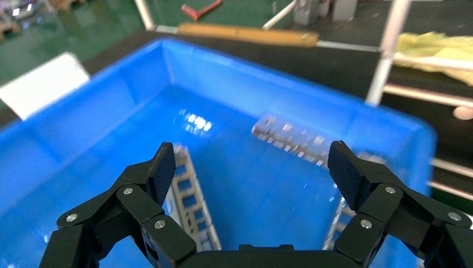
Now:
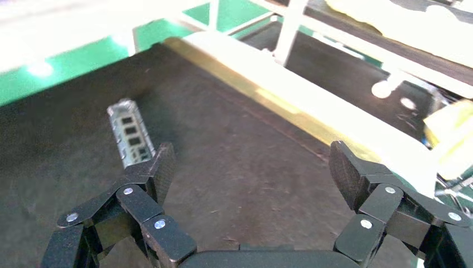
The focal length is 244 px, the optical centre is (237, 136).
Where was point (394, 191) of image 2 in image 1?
on the gripper
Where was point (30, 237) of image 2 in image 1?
out of view
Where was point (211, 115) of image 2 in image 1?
out of view
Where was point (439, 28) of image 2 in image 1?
out of view
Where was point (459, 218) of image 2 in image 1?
on the gripper
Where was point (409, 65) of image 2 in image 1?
out of view
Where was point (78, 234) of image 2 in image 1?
on the gripper
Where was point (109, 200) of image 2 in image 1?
on the gripper
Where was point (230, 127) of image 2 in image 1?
out of view
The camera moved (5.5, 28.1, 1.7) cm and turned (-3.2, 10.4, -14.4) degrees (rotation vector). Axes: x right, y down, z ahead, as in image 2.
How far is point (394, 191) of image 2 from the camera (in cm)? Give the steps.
Match in image 1: it moves with the camera, so can't triangulate
Depth ≈ 10.3 cm
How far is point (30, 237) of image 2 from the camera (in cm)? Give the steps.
Match in image 1: out of view, so can't triangulate
Depth ≈ 23.5 cm
